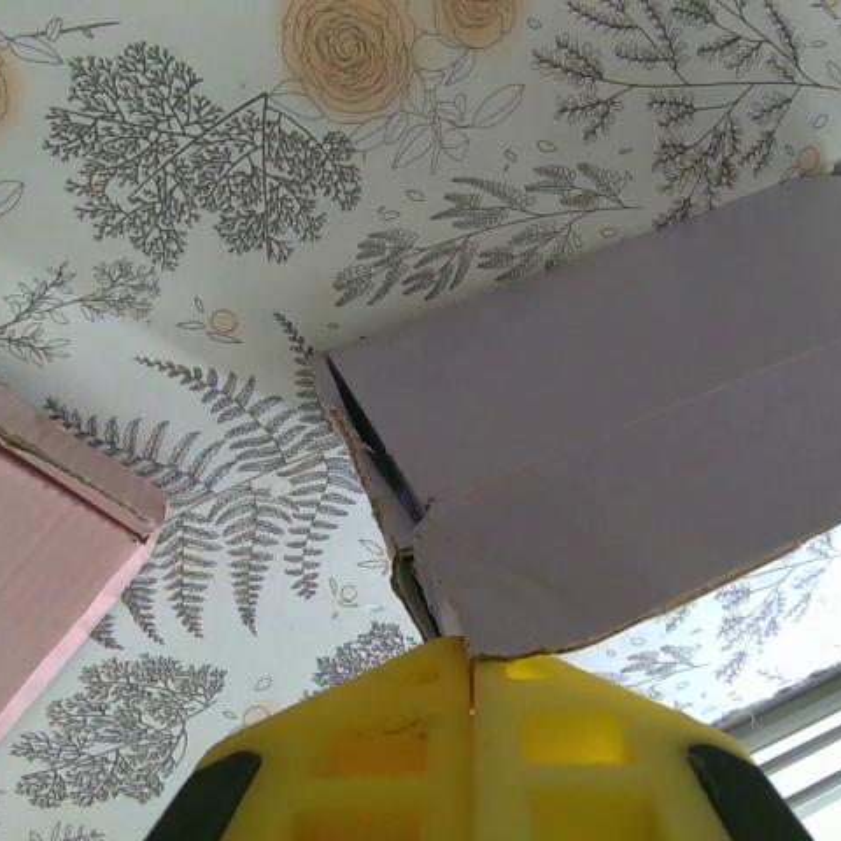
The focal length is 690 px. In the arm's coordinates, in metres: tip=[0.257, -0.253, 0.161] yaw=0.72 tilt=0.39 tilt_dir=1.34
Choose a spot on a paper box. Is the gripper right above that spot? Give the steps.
Paper box: pixel (25, 530)
Where the gripper would land: (441, 615)
Gap right in the image: about -0.086 m
Gap up in the image: about -0.011 m (measured parallel to the ground, though from here the point appears above the landing spot)
Image right, in the arm's axes = (cos(yaw), sin(yaw)) = (cos(0.72), sin(0.72)) = (0.752, 0.659)
Image up, in the arm's axes = (-sin(yaw), cos(yaw)) = (-0.659, 0.752)
Move = gap right * image right + gap up * image up = -0.086 * (0.752, 0.659) + (-0.011) * (-0.659, 0.752) = (-0.057, -0.065) m
New position = tip + move = (0.257, -0.253) + (-0.057, -0.065) = (0.200, -0.318) m
Distance to move = sqrt((-0.057)^2 + (-0.065)^2) = 0.086 m
Lined up (within 0.02 m)? 0.086 >= 0.02, so no
